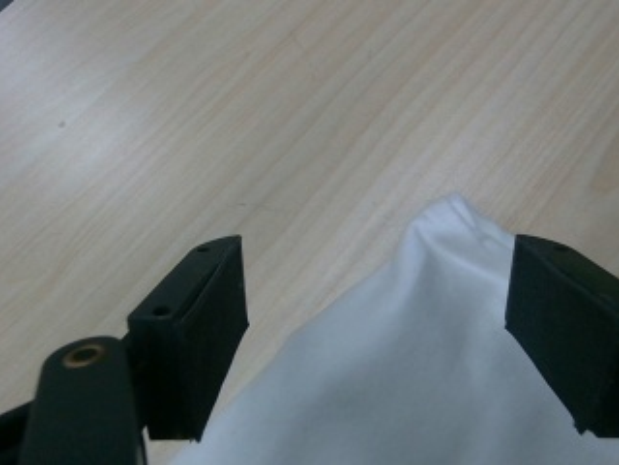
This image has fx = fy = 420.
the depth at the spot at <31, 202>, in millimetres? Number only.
222
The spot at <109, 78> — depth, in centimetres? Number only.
24.1
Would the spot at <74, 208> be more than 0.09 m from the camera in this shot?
Yes.
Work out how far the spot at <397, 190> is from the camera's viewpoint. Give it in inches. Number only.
6.9
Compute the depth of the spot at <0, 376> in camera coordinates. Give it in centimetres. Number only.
19.1
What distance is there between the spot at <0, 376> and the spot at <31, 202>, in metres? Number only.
0.084
